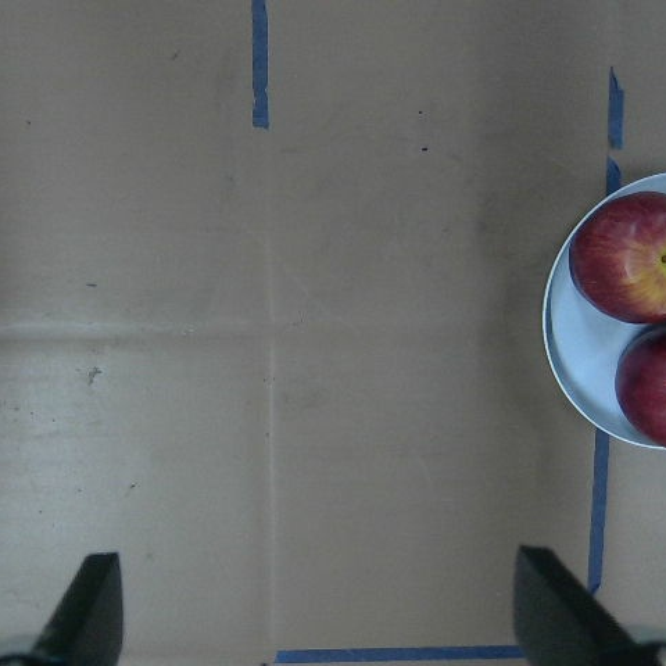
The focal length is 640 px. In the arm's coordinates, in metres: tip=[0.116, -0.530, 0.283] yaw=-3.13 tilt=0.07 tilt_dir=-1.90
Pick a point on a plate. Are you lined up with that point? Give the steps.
Plate: pixel (586, 340)
Where the gripper would land: (279, 402)
Gap right in the image ≈ 0.206 m
Gap up in the image ≈ 0.039 m
Image right, in the arm's axes = (cos(yaw), sin(yaw)) = (cos(-3.13), sin(-3.13)) = (-1.000, -0.012)
Image up, in the arm's axes = (-sin(yaw), cos(yaw)) = (0.012, -1.000)
Move = gap right * image right + gap up * image up = 0.206 * (-1.000, -0.012) + 0.039 * (0.012, -1.000) = (-0.206, -0.041) m
New position = tip + move = (0.116, -0.530) + (-0.206, -0.041) = (-0.090, -0.571) m
Distance to move = sqrt((-0.206)^2 + (-0.041)^2) = 0.210 m
Lined up (within 0.02 m)? 0.210 >= 0.02, so no
